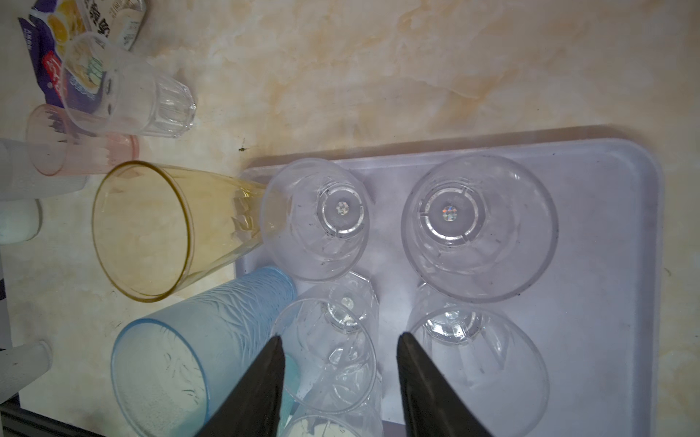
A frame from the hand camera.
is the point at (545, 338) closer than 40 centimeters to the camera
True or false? True
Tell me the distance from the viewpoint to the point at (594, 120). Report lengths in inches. Approximately 7.8 inches
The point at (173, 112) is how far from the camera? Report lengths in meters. Approximately 0.285 meters
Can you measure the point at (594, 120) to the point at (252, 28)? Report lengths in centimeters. Approximately 33.9 centimeters
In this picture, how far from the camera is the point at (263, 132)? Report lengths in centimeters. Approximately 28.3 centimeters
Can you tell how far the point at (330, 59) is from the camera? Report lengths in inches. Approximately 10.0 inches
